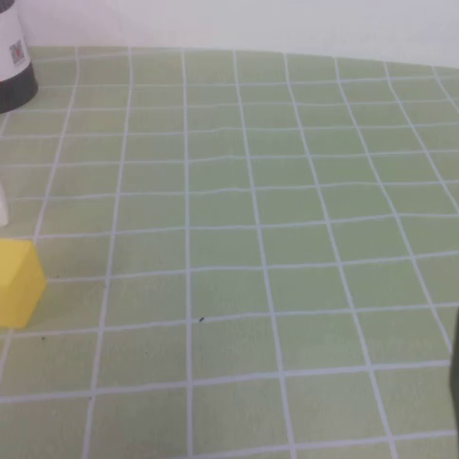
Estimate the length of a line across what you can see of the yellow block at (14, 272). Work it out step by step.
Physical size ≈ 4.8 cm
Opposite edges: (14, 240), (14, 327)
Size in the image = 327 − 240 = 87 px
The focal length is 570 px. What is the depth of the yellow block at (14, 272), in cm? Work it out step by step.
Distance from the camera = focal length × physical size ÷ size in the image = 570 × 4.8 ÷ 87 = 31.4 cm
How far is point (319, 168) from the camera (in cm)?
45.4
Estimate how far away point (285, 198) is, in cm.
42.3
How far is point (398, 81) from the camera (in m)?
0.569
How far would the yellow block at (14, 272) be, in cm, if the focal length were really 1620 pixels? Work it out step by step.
Distance from the camera = focal length × physical size ÷ size in the image = 1620 × 4.8 ÷ 87 = 89.4 cm
